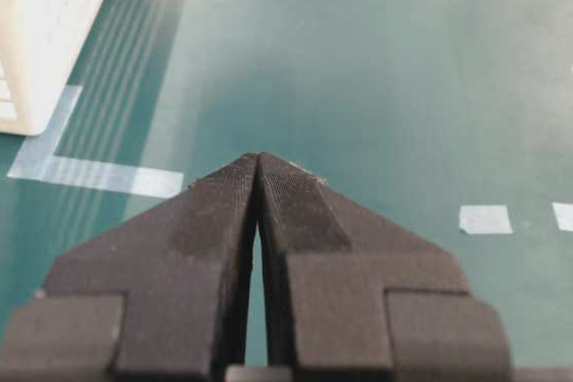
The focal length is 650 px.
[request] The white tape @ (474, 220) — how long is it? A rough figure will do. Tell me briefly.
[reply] I'd say 27 mm.
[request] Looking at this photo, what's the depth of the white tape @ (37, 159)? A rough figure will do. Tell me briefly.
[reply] About 336 mm from the camera.
